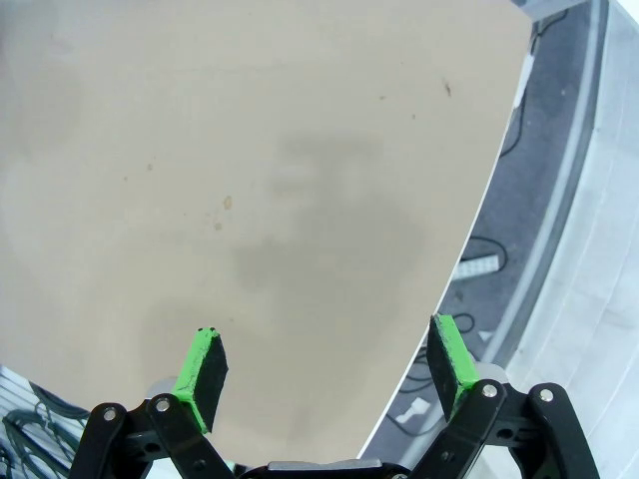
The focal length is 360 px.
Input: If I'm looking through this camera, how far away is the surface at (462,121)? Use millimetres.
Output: 314 mm
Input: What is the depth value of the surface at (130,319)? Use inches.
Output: 12.7 in
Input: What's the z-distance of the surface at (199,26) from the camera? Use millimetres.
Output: 270 mm
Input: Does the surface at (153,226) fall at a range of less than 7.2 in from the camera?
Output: no
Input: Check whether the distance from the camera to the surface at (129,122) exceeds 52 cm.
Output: no
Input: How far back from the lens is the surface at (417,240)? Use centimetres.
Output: 33.7 cm
